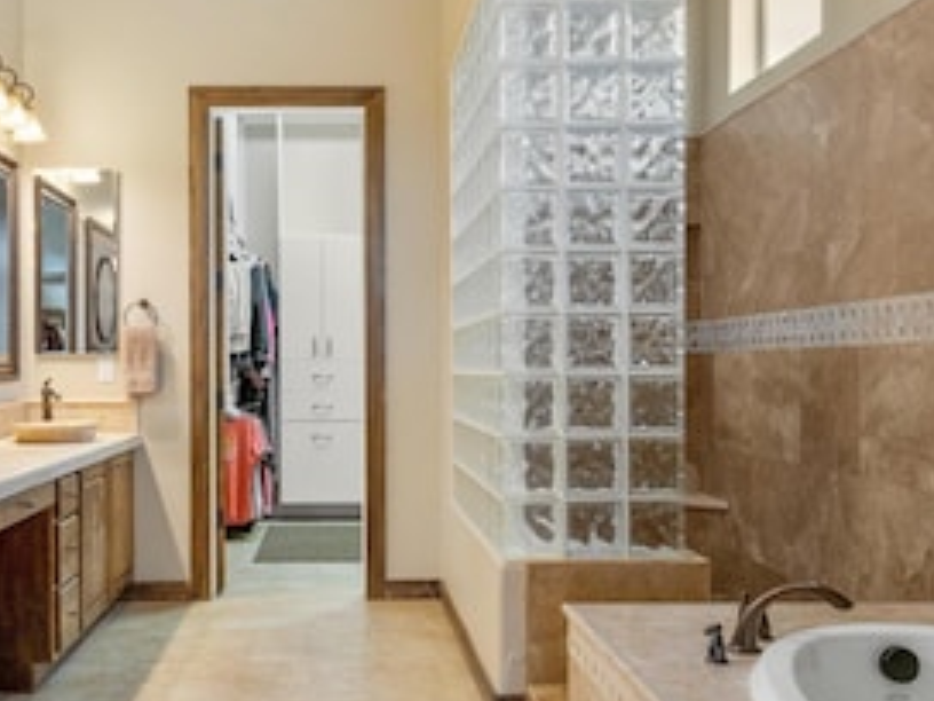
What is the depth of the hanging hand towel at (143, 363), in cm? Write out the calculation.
Edges: (141, 321), (141, 397)
True size ≈ 33.7 cm
Size in pixels = 397 - 321 = 76 px
Focal length ≈ 920 px
Depth = focal length * true size / size in pixels = 920 * 33.7 / 76 = 407.9 cm
